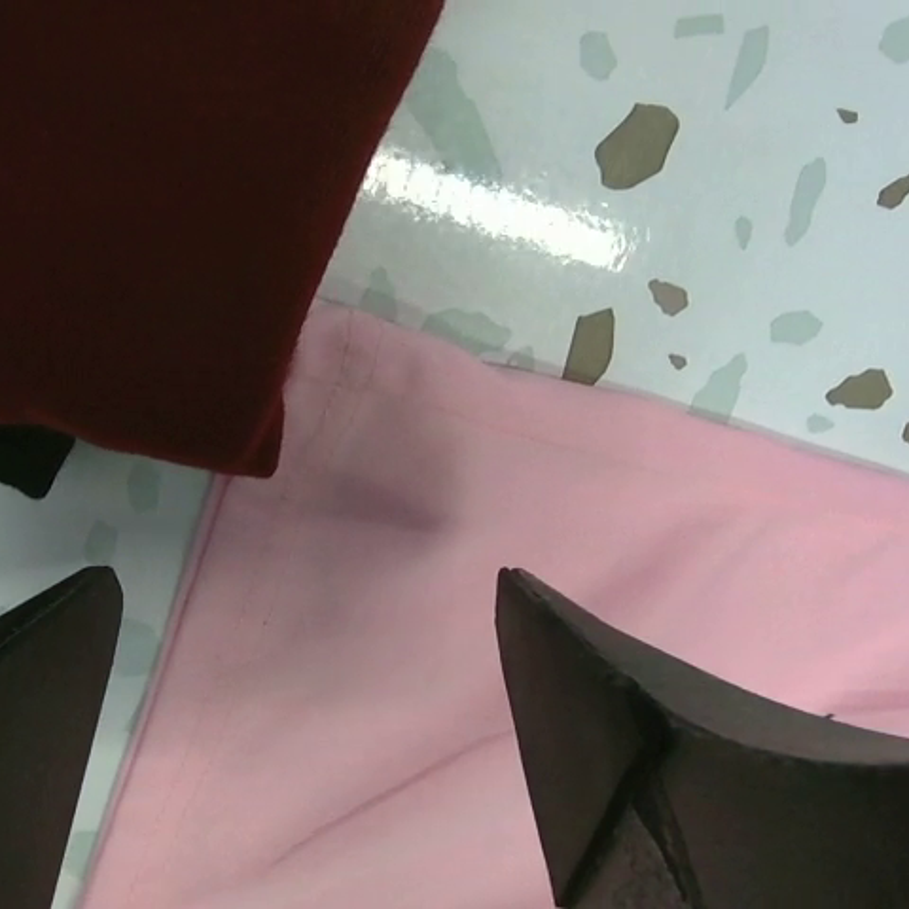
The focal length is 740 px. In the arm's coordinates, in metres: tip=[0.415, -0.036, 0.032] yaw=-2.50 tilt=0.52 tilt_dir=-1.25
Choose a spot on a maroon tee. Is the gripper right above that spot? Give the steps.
Maroon tee: at (10, 190)
Where the gripper would land: (292, 539)
Offset right in the picture ≈ -0.037 m
Offset up in the picture ≈ 0.074 m
Picture right, in the arm's axes = (cos(yaw), sin(yaw)) = (cos(-2.50), sin(-2.50)) = (-0.801, -0.598)
Picture up, in the arm's axes = (-sin(yaw), cos(yaw)) = (0.598, -0.801)
Move = offset right × picture right + offset up × picture up = -0.037 × (-0.801, -0.598) + 0.074 × (0.598, -0.801) = (0.074, -0.037) m
New position = tip + move = (0.415, -0.036) + (0.074, -0.037) = (0.489, -0.073) m
Length of the move = √(0.074² + (-0.037)²) = 0.083 m
Lined up (within 0.02 m)? 0.083 ≥ 0.02, so no
